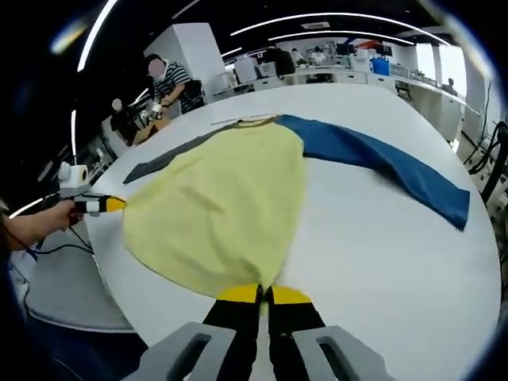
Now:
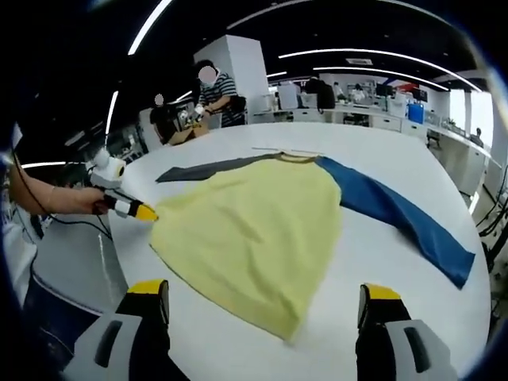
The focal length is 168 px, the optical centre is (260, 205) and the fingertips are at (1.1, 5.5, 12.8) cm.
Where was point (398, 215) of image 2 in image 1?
[374, 157]
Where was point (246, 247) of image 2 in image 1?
[208, 221]
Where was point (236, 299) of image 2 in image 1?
[204, 279]
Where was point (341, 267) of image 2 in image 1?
[314, 222]
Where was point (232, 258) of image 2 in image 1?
[197, 236]
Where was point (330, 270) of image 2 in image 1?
[301, 225]
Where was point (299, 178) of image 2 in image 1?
[257, 140]
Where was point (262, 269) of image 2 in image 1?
[224, 239]
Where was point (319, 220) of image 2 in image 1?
[281, 176]
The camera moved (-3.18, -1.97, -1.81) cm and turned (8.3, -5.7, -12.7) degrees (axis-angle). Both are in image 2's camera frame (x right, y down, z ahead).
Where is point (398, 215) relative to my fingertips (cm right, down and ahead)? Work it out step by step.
Match in image 1: (374, 157)
Lens distortion: too large to triangulate
Depth: about 19.3 cm
Right of the camera: about 21.1 cm
Down from the camera: about 1.5 cm
Offset = (right, down, depth) - fingertips = (21.1, 1.5, 19.3) - (1.1, 5.5, 12.8) = (20.0, -4.0, 6.5) cm
Between the fingers? no
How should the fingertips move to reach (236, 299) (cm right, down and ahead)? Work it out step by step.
Match in image 1: (204, 279)
Lens distortion: too large to triangulate
Depth: about 16.3 cm
Right of the camera: about -2.7 cm
Down from the camera: about 10.3 cm
Offset = (right, down, depth) - fingertips = (-2.7, 10.3, 16.3) - (1.1, 5.5, 12.8) = (-3.8, 4.8, 3.5) cm
Between the fingers? no
